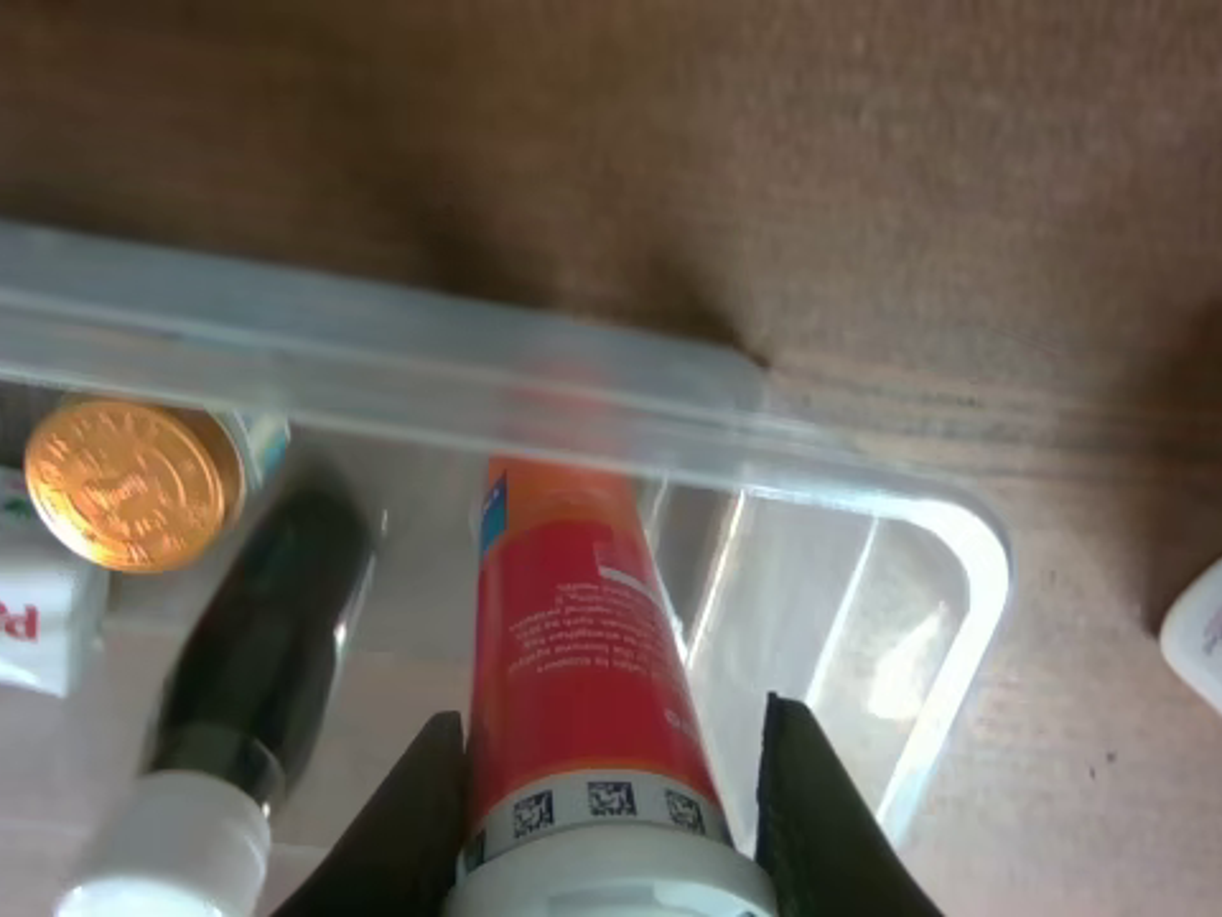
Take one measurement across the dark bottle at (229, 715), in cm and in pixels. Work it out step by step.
Actual span ~ 3.1 cm
Endpoints: (166, 685), (308, 754)
Span in the image = sqrt((308 - 166)**2 + (754 - 685)**2) = 158 px
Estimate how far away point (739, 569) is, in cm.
24.4
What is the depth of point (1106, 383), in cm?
22.4
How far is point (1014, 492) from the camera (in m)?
0.237
